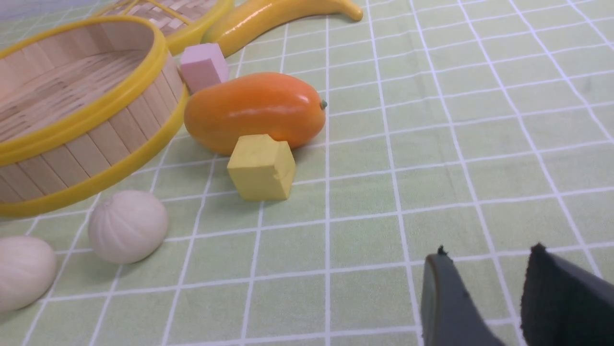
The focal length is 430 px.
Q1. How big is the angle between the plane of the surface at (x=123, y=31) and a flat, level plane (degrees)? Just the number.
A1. 81

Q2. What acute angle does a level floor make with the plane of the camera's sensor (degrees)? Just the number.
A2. 48

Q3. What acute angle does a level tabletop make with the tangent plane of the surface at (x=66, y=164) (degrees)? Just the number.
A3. 88

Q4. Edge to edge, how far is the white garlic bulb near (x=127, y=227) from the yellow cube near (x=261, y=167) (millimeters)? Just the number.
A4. 50

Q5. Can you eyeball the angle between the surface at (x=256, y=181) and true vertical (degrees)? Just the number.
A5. 1

